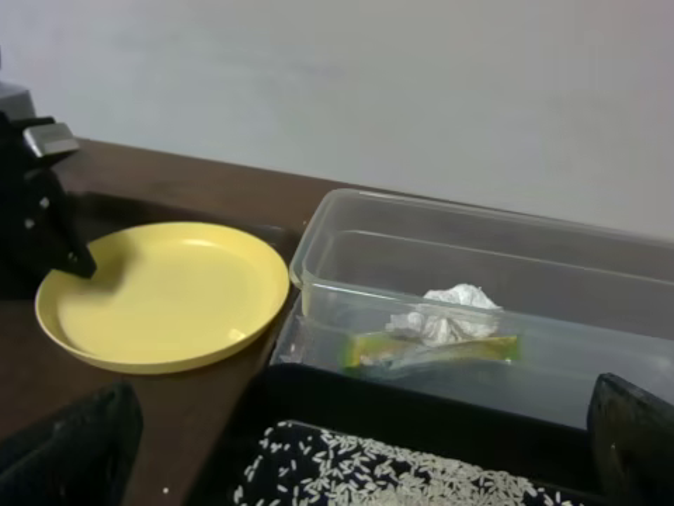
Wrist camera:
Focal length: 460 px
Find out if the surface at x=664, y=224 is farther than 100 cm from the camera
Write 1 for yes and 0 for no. 0
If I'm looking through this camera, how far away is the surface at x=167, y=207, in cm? 47.5
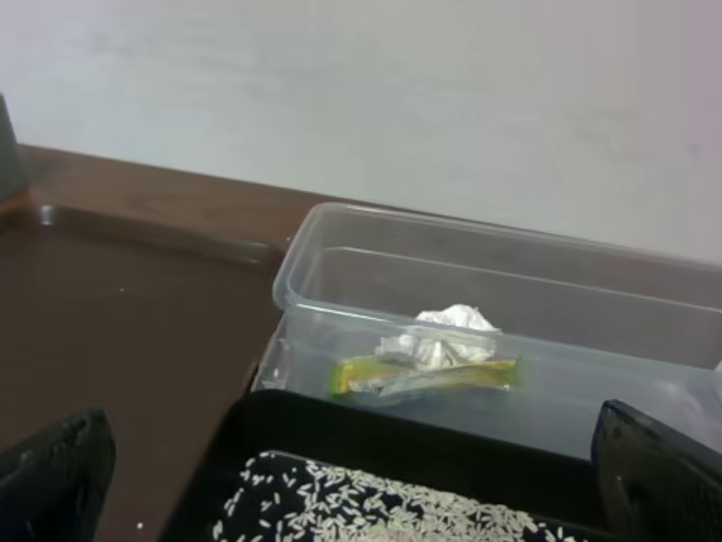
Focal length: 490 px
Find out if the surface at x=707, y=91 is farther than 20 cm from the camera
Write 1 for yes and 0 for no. 1
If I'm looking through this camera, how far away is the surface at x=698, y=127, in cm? 50.4
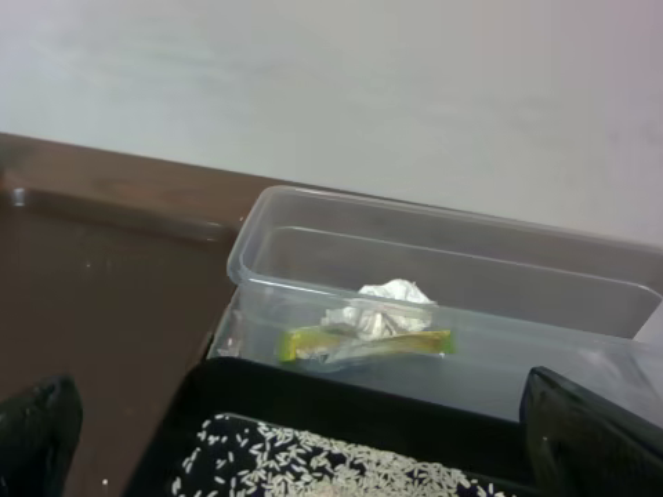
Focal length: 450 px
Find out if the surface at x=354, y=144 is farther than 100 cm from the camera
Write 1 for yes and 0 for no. 0
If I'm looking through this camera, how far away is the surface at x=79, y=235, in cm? 42.0
